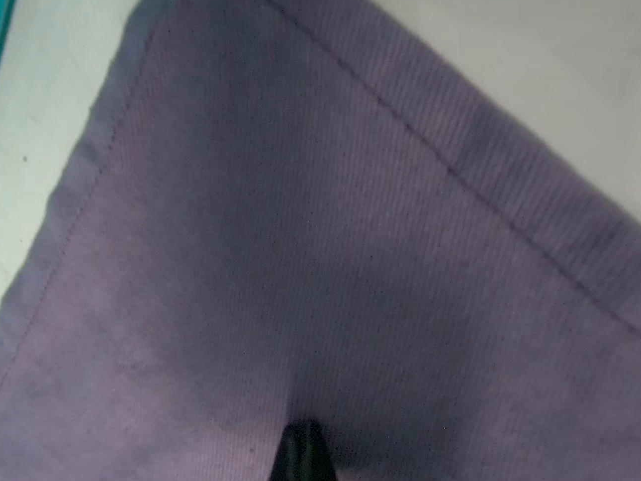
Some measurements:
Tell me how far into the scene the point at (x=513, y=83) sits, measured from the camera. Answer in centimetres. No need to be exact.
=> Roughly 7 centimetres.
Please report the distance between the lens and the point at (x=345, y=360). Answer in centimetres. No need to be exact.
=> Its depth is about 9 centimetres.
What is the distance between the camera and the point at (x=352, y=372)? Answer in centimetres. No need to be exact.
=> Roughly 9 centimetres.
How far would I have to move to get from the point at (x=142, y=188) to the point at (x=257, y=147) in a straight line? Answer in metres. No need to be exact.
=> About 0.04 metres apart.
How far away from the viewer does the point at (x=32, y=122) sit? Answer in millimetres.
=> I'd estimate 107 millimetres.
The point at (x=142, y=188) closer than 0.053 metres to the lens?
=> no
